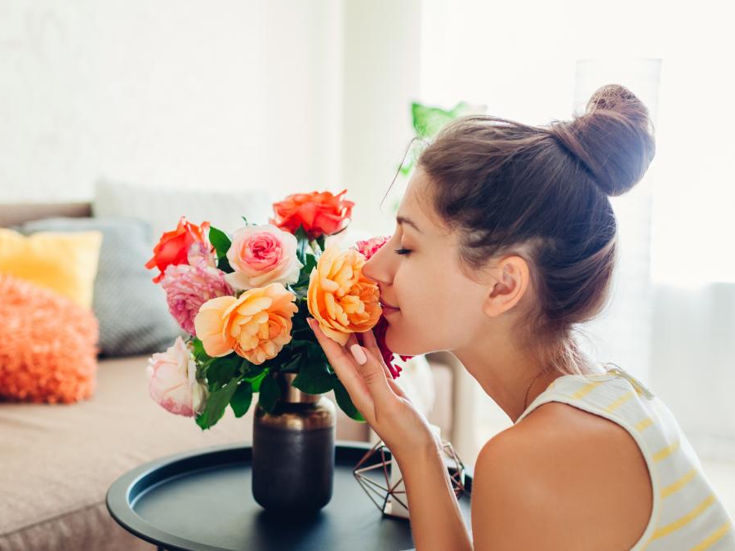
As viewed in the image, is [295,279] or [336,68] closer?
[295,279]

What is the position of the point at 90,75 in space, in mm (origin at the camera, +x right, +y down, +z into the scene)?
(-966, -697, 2928)

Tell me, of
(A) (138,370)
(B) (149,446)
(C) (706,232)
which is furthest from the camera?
(C) (706,232)

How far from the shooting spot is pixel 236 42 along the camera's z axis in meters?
3.59

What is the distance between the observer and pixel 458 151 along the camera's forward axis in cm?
107

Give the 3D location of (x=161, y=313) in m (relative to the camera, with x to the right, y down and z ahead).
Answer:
(-0.60, 0.11, 2.46)

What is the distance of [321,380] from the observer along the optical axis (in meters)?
1.13

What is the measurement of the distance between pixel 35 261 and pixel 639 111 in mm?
1640

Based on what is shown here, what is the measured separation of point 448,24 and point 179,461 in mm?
2867

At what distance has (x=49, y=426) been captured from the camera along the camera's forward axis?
69.6 inches

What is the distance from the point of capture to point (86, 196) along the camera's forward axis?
116 inches

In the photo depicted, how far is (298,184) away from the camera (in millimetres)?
4050

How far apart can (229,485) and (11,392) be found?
827 millimetres

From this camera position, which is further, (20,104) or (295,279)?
(20,104)

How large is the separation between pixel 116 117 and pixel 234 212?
0.66 metres

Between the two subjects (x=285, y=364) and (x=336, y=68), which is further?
(x=336, y=68)

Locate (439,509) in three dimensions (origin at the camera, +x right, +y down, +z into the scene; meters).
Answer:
(0.09, 0.29, 1.05)

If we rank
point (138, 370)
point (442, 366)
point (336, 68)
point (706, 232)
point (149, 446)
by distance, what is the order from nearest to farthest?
point (149, 446)
point (138, 370)
point (442, 366)
point (706, 232)
point (336, 68)

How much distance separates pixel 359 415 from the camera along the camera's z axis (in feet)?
3.79

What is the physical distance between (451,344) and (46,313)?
125cm

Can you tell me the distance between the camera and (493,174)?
3.39 ft

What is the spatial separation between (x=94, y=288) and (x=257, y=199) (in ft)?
2.34

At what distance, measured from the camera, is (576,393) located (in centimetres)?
100
